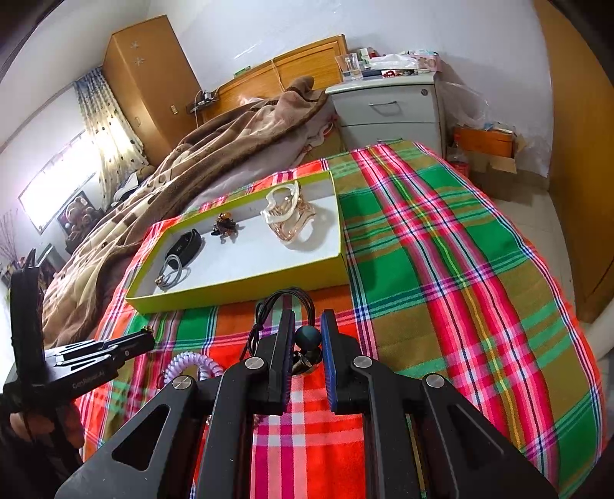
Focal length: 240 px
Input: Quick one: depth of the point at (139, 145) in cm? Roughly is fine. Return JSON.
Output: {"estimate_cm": 184}
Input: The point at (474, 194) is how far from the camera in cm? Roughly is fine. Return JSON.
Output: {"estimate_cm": 20}
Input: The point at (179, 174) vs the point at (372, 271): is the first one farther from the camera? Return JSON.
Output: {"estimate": true}
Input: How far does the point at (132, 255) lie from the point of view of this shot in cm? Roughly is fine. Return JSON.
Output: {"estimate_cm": 47}
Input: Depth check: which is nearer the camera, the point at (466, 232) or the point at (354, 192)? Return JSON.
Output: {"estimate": "point at (466, 232)"}
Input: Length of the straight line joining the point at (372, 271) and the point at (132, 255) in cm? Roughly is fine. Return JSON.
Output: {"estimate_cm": 56}
